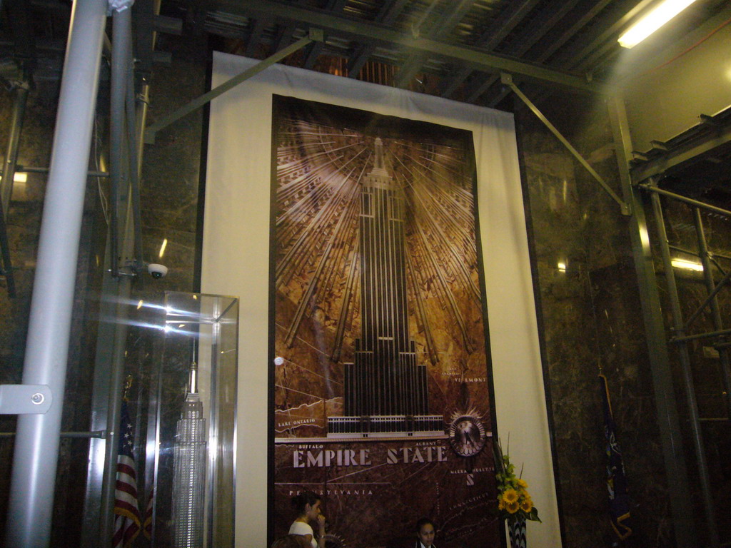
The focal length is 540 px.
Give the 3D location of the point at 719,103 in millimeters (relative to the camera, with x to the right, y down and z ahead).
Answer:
(3257, -1574, 4980)

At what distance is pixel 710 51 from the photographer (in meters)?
5.12

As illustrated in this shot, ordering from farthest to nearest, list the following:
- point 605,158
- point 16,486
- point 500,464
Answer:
point 605,158 → point 500,464 → point 16,486

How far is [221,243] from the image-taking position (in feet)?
15.6

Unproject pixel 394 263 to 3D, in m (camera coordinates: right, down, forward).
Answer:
(0.29, -0.10, 5.42)

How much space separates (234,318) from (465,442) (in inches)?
105

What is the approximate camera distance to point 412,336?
5.27 metres

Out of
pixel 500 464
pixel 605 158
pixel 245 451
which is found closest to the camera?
pixel 245 451

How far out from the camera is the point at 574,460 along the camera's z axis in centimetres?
559

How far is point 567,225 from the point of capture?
6.38m

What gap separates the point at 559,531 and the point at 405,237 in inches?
130

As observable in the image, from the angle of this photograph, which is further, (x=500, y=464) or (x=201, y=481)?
(x=500, y=464)

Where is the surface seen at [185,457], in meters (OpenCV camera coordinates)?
(-1.01, 1.03, 3.04)

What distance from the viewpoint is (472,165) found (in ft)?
20.1

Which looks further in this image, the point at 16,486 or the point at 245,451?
the point at 245,451

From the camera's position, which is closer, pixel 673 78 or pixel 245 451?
pixel 245 451

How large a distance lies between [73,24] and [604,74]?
5985mm

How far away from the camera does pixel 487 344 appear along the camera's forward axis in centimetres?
557

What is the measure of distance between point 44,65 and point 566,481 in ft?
19.7

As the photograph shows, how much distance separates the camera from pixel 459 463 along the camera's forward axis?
5082 millimetres

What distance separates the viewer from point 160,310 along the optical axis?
4.25 metres

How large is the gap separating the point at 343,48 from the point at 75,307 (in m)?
3.58

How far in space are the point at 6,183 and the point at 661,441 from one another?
19.5ft
